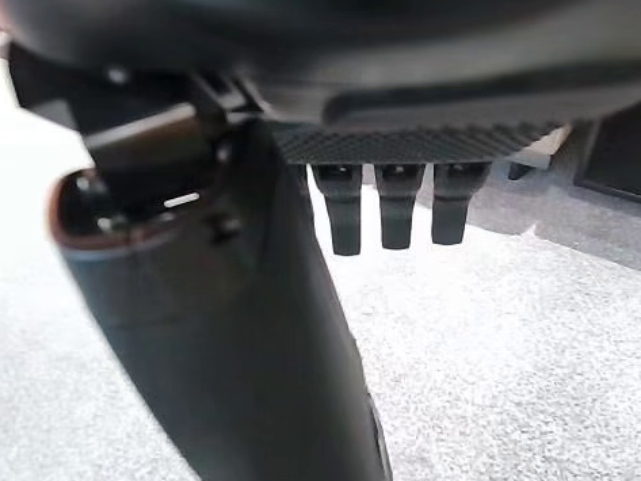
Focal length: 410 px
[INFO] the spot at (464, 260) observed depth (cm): 61.6
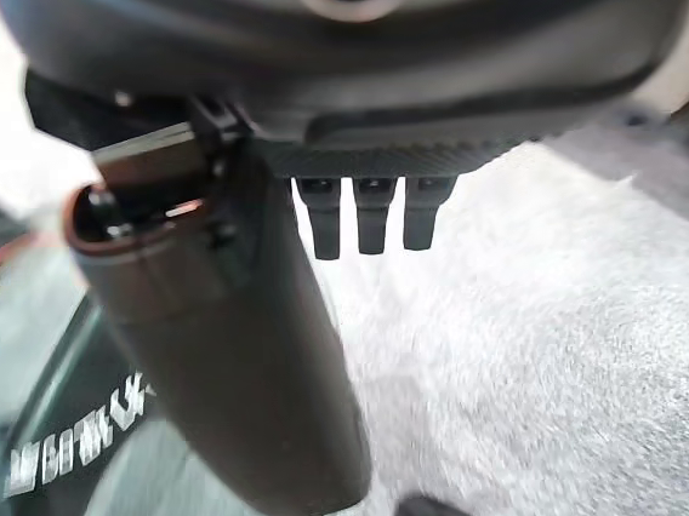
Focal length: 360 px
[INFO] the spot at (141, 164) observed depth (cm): 5.6
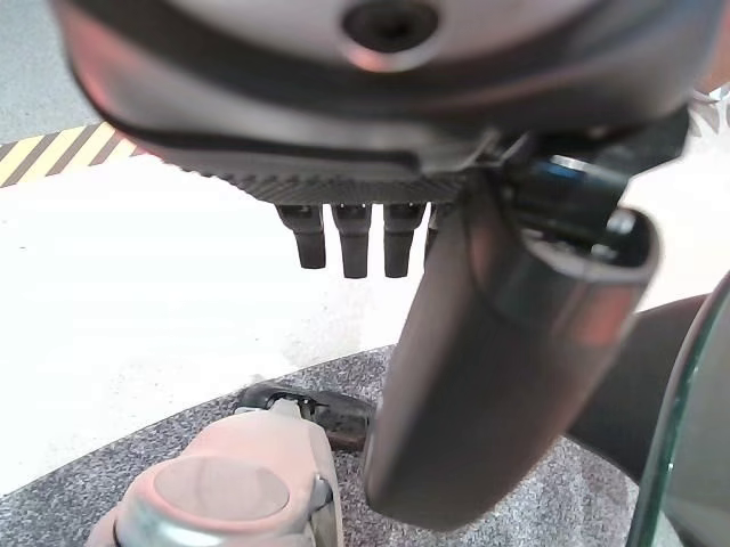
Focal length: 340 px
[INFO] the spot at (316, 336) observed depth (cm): 52.4
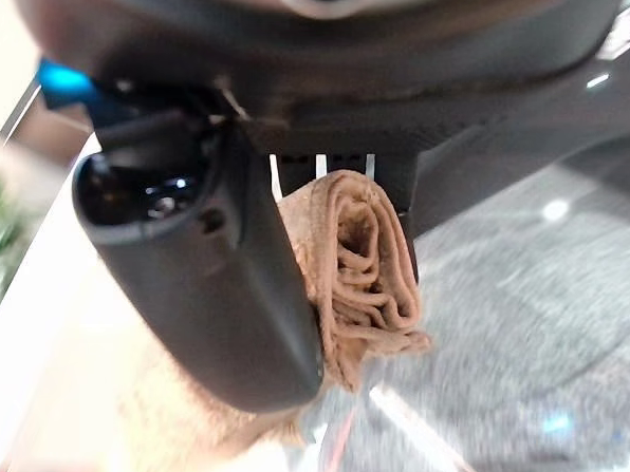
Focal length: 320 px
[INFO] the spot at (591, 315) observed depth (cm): 12.5
